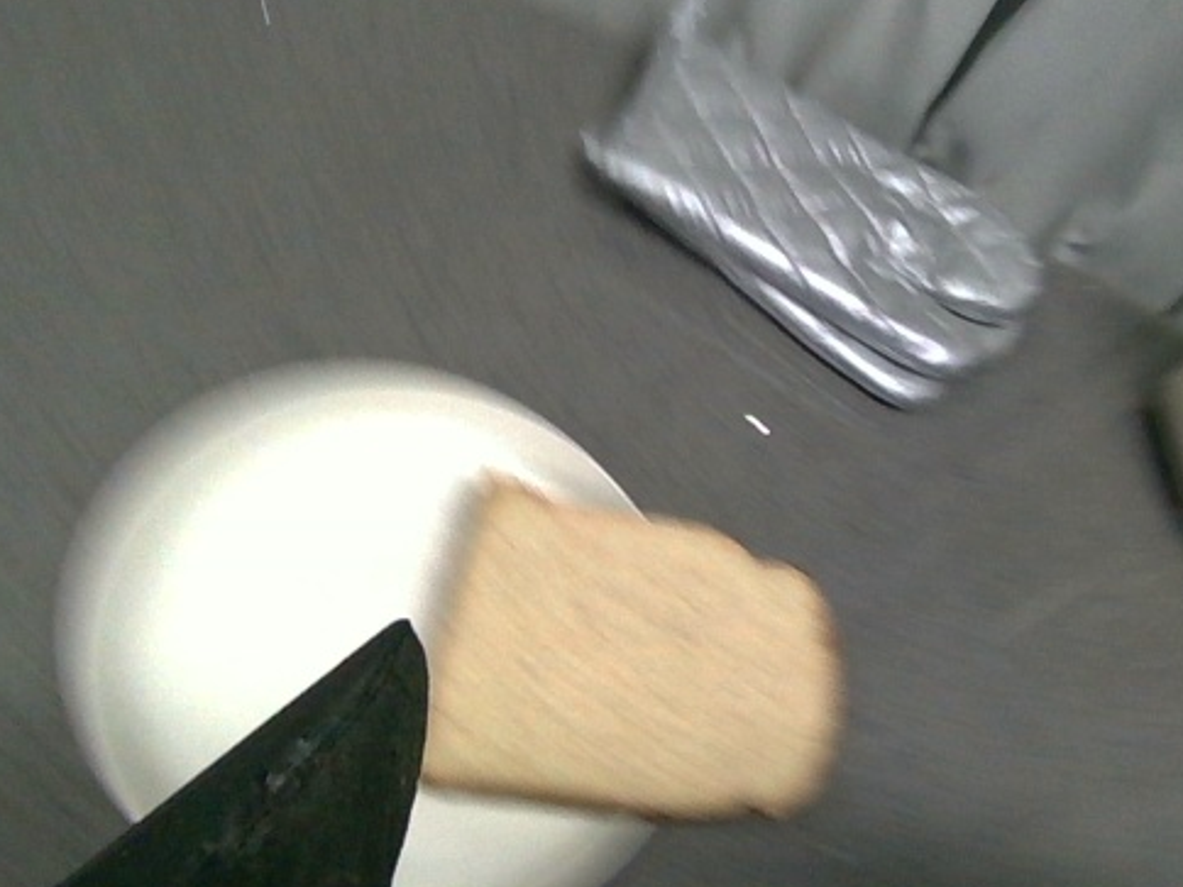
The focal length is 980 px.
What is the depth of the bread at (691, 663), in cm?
33.4
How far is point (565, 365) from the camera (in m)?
0.414
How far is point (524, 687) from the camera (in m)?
0.307
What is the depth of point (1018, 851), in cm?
39.8
